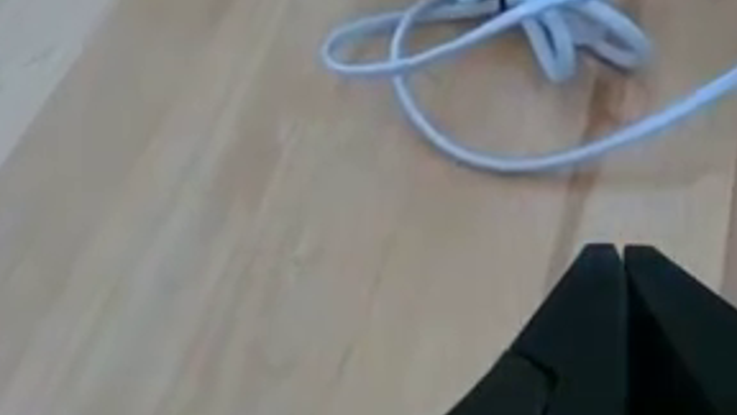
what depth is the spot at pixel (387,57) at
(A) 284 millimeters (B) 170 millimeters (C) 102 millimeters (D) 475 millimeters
(A)

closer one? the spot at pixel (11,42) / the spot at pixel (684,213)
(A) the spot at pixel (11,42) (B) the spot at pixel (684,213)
(B)

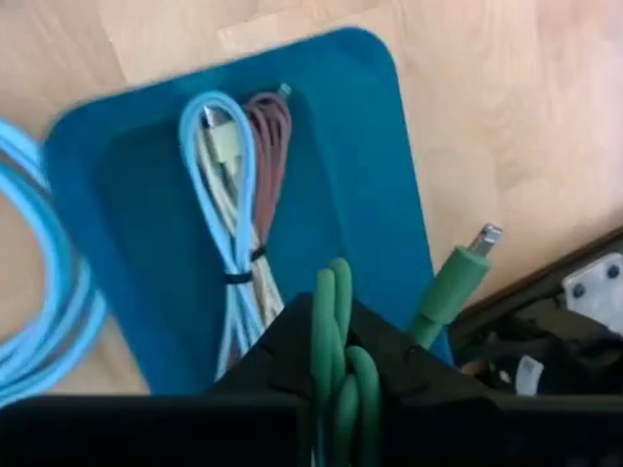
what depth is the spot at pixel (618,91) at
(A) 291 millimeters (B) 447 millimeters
(A)

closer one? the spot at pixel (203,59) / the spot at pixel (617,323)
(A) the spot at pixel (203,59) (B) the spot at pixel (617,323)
(A)

